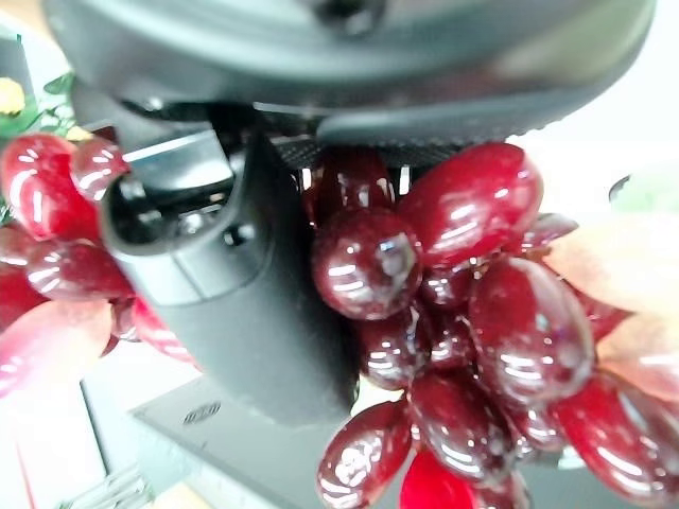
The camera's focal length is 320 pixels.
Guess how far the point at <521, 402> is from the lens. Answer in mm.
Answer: About 66 millimetres.
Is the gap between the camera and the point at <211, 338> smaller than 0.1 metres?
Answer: Yes.
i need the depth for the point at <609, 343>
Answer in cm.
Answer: About 7.5 centimetres.
